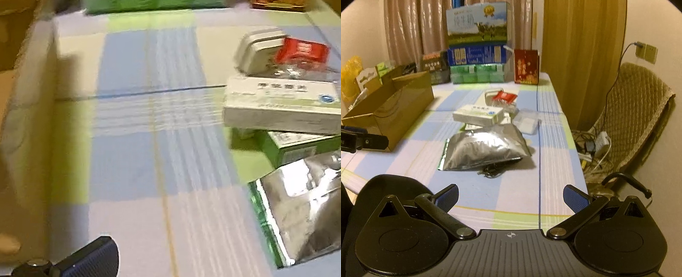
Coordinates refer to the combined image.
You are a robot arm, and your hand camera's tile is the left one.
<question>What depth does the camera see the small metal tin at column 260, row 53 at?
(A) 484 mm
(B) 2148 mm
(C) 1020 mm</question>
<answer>A</answer>
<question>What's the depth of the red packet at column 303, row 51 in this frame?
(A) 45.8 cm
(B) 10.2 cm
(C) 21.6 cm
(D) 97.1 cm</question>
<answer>A</answer>
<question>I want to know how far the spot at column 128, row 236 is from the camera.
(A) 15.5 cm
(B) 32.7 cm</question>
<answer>B</answer>
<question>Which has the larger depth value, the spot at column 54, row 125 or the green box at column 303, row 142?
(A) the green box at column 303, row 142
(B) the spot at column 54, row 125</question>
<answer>B</answer>
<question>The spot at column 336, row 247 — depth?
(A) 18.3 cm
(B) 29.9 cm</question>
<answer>B</answer>
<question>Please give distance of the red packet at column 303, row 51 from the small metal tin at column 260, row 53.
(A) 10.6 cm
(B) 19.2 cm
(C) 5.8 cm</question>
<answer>C</answer>
